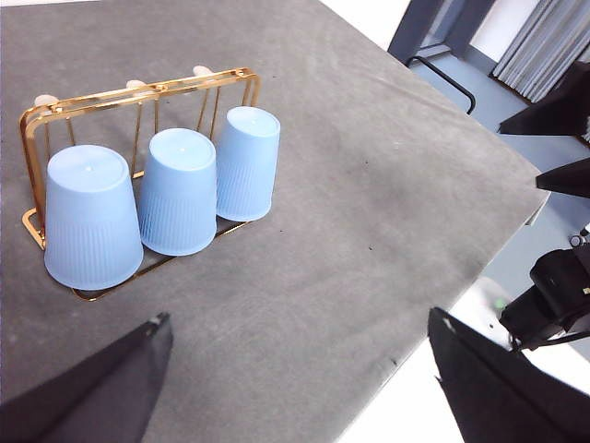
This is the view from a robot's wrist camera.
Camera-to-blue cup at pixel (93, 242) range (cm)? Tell me briefly.

About 34.1 cm.

So is the blue cup at pixel (93, 242) left of the fingers, or right of them? Tell me briefly.

Left!

